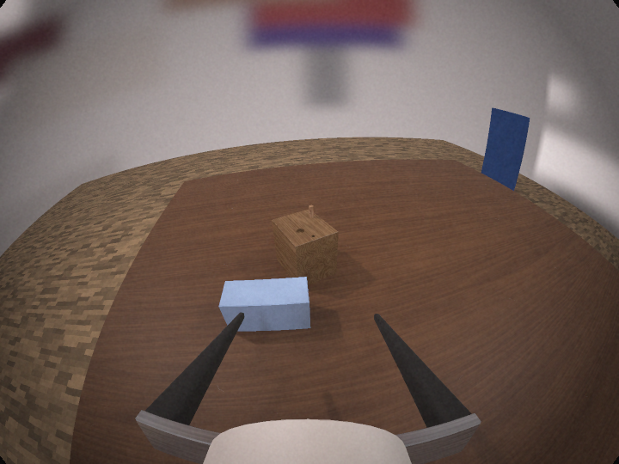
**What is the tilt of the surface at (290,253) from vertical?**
0°

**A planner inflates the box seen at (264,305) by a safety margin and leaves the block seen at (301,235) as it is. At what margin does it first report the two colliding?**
2.5 centimetres

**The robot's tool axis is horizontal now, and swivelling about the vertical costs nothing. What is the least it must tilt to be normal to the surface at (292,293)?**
90°

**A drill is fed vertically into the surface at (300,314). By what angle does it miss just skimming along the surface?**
0°

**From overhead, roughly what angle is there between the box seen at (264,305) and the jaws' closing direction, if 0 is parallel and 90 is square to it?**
5°

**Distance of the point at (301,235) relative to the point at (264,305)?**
9.5 centimetres

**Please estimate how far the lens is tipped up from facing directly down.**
57°

